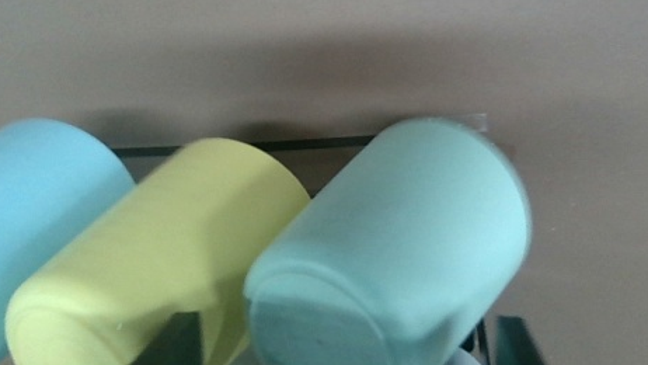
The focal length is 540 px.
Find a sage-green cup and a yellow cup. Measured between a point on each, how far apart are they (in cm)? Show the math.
Sage-green cup: at (386, 267), depth ≈ 13.9 cm
Yellow cup: at (162, 244), depth ≈ 16.6 cm
Difference in the image plane ≈ 6.9 cm
Depth difference = 16.6 − 13.9 = 2.7 cm
Total distance = √(difference in the image plane² + depth difference²) = √(6.9² + 2.7²) = 7.4 cm
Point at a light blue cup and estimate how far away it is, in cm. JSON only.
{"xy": [21, 215], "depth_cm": 18.1}
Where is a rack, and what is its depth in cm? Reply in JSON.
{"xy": [288, 143], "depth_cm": 29.6}
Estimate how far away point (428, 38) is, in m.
0.278
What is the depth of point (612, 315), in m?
0.315
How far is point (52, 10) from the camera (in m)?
0.283
